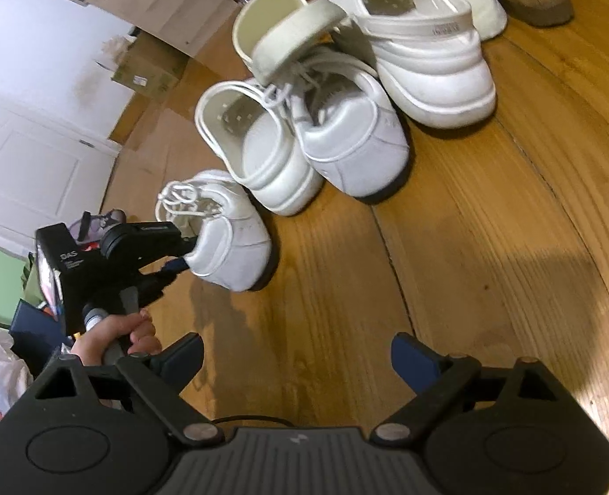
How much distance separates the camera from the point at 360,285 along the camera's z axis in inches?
10.21

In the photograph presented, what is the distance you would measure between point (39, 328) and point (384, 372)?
41.32 inches

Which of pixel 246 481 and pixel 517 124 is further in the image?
pixel 517 124

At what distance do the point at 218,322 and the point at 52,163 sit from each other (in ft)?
5.407

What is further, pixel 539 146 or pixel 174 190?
pixel 174 190

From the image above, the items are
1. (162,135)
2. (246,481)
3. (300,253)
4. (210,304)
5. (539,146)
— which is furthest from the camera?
(162,135)

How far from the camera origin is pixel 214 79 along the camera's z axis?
0.790m

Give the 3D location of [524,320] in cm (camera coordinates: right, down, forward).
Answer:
(13.4, 4.2, 16.2)

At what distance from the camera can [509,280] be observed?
6.98 inches

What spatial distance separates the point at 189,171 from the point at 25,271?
0.869 metres

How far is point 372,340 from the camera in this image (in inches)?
9.23

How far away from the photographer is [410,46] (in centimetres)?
19.0

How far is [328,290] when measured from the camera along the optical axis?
28.2 centimetres

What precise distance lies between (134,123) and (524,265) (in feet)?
6.513

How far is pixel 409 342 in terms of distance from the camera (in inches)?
4.41

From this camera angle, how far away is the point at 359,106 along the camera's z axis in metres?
0.213

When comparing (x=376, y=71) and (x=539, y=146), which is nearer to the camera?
(x=539, y=146)

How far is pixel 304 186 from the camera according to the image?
315 mm

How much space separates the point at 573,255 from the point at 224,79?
0.794 m

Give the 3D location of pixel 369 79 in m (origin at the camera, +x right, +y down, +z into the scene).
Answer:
(0.053, -0.137, 0.238)

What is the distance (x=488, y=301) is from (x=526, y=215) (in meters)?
0.063

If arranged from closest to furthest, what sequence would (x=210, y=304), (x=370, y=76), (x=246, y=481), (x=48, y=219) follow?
(x=246, y=481), (x=370, y=76), (x=210, y=304), (x=48, y=219)

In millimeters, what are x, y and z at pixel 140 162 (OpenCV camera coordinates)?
(-621, -328, 1104)
